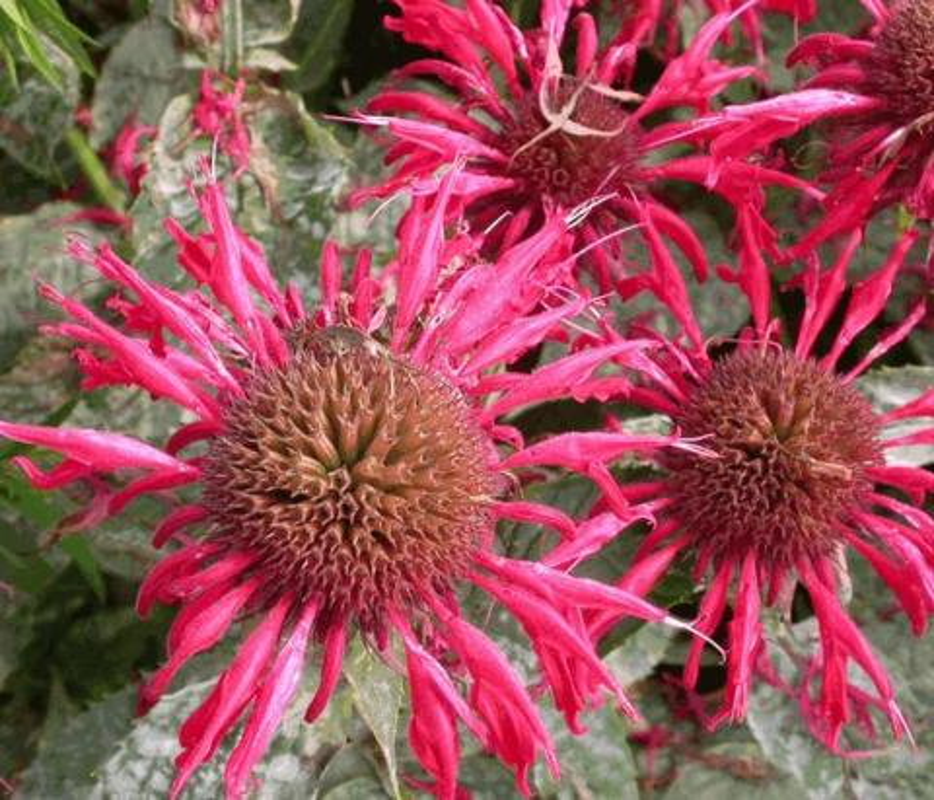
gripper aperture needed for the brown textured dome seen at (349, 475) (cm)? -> around 2.6 cm
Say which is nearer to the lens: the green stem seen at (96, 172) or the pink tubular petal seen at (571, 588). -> the pink tubular petal
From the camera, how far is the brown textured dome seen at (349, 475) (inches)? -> around 7.2 in
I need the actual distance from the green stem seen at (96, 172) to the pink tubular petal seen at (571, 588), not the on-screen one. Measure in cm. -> around 10.2 cm
